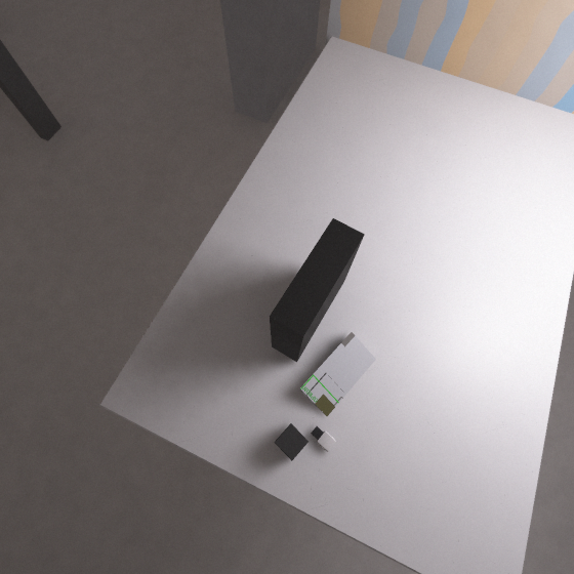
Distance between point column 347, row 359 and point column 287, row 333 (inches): 5.4
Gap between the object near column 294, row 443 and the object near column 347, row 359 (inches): 1.6
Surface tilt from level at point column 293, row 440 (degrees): 0
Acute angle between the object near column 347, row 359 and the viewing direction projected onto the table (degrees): 40
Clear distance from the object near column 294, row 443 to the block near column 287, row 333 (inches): 3.2
